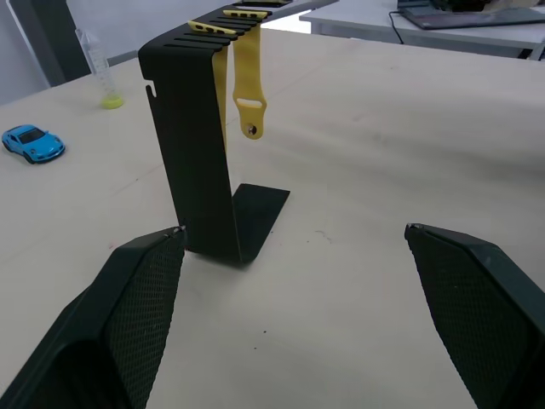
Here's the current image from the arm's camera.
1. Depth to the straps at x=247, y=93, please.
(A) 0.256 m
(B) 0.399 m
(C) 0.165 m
A
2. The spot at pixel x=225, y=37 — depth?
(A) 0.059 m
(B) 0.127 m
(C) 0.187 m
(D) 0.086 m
C
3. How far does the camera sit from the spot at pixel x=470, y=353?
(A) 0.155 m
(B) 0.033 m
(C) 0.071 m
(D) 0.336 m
C
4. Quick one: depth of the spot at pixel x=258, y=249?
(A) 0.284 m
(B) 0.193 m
A
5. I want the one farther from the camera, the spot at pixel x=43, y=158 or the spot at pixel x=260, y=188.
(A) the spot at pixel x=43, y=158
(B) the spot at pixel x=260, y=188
A
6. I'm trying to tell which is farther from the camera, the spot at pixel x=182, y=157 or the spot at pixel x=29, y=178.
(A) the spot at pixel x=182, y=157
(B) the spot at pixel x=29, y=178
B
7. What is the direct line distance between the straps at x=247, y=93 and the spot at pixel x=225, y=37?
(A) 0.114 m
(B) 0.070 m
B
